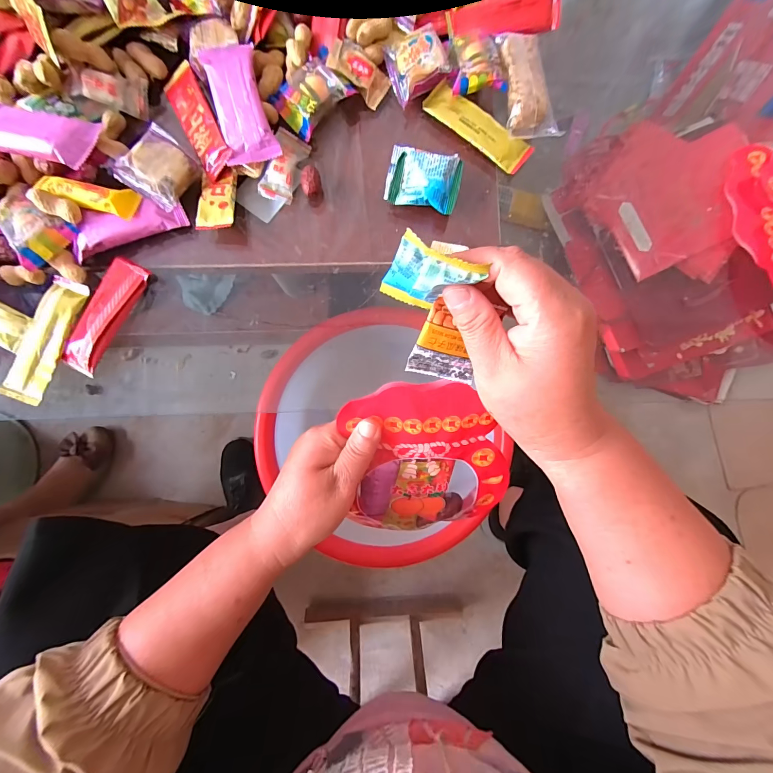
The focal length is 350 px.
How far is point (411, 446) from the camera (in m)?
0.283
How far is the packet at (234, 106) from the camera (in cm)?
28.7
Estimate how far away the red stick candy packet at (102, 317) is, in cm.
29.0
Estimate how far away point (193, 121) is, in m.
0.291
